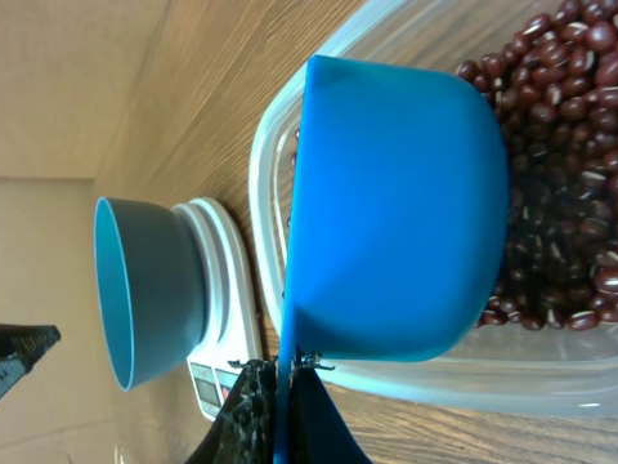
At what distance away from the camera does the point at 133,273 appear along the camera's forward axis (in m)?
0.287

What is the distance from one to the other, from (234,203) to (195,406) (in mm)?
283

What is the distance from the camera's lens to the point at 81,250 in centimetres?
113.3

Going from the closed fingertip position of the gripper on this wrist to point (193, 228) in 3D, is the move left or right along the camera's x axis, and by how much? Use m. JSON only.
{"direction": "left", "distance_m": 0.093}

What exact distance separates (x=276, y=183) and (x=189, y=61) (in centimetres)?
31.8

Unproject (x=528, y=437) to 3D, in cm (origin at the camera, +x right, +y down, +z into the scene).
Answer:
(8.8, 8.3, 17.2)

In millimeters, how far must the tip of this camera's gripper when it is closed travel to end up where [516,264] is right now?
89

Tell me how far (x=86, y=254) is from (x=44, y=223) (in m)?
0.136

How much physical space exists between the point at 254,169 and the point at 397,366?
0.334 feet

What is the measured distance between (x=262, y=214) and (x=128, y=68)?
0.565m

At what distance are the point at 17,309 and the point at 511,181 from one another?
121.1 cm

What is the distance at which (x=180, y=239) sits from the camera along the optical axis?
333 mm

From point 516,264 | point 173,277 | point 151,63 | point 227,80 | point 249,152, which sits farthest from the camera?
point 151,63

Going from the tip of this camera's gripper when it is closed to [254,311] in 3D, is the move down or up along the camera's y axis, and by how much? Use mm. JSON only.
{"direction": "down", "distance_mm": 31}

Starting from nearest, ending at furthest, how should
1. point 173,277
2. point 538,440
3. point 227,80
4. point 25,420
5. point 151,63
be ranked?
point 538,440
point 173,277
point 227,80
point 151,63
point 25,420

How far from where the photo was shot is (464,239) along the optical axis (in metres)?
0.089

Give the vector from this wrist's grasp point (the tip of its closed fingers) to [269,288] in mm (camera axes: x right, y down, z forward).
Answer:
(-13, -10, 90)

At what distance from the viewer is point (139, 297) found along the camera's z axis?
0.946ft

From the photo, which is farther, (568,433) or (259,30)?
(259,30)

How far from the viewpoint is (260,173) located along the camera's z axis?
0.186m

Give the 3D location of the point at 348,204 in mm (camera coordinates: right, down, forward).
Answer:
(8, -6, 85)

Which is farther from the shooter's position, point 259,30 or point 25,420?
point 25,420

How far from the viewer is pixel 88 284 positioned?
3.678 ft

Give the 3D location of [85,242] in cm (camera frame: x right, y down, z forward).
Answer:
(-62.7, 3.1, 114.2)

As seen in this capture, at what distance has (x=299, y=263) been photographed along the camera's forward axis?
0.278ft

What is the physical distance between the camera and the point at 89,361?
107.6cm

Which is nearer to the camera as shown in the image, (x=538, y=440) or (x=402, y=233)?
(x=402, y=233)
